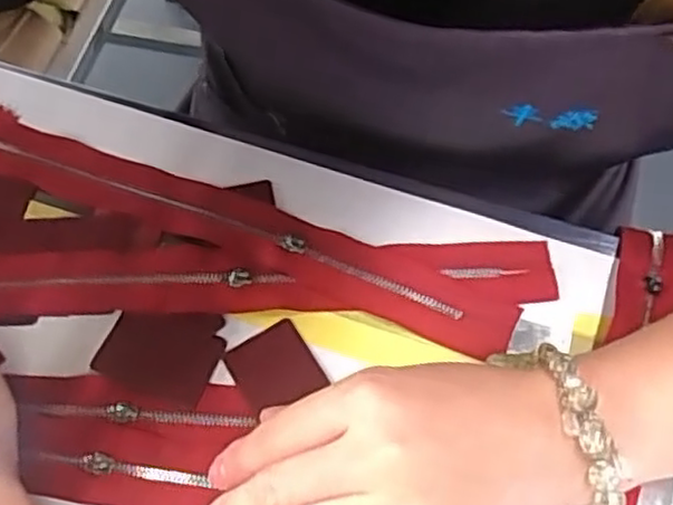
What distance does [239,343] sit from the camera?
0.334m

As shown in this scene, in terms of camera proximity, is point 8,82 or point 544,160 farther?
point 8,82

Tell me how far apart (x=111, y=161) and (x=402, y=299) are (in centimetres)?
16.7

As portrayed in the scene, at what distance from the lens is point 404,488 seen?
23.7 centimetres

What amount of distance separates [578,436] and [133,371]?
18.6cm

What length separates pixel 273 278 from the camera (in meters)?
0.342

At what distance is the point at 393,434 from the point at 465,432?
25mm

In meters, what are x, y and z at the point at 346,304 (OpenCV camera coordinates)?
(0.005, 0.024, 0.341)

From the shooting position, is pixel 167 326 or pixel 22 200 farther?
pixel 22 200

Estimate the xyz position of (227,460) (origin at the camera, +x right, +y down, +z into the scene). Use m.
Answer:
(-0.041, 0.079, 0.284)

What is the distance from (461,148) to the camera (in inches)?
15.22

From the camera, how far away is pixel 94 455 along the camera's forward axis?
310mm

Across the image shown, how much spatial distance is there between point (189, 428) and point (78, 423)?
4.7 centimetres

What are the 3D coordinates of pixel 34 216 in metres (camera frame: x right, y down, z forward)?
(-0.151, -0.018, 0.371)

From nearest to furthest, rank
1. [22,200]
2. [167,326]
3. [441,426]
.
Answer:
[441,426], [167,326], [22,200]

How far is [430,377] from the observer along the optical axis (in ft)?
0.847

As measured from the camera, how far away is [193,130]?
0.397 m

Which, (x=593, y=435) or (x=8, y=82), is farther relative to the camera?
(x=8, y=82)

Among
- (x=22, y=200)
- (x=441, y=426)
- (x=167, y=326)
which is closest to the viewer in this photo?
(x=441, y=426)

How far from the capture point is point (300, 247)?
1.147 feet

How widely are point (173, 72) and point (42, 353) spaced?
96.1cm

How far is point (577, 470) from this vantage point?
0.854 ft

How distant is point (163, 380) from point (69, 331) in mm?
52
